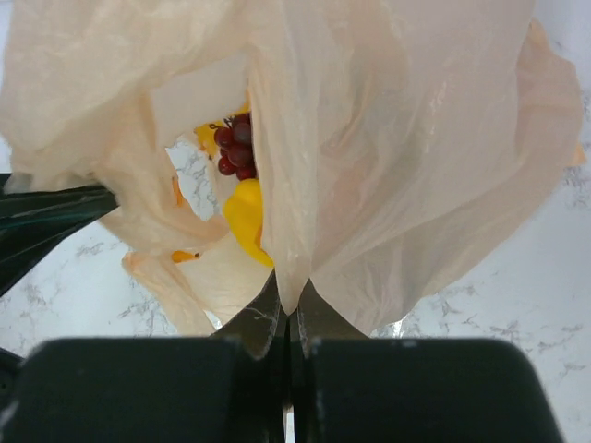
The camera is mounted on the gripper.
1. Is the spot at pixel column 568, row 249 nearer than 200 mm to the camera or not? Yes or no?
no
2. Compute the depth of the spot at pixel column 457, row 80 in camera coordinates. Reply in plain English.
About 328 mm.
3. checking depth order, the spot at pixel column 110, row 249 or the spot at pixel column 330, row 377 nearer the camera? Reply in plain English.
The spot at pixel column 330, row 377 is the nearer one.
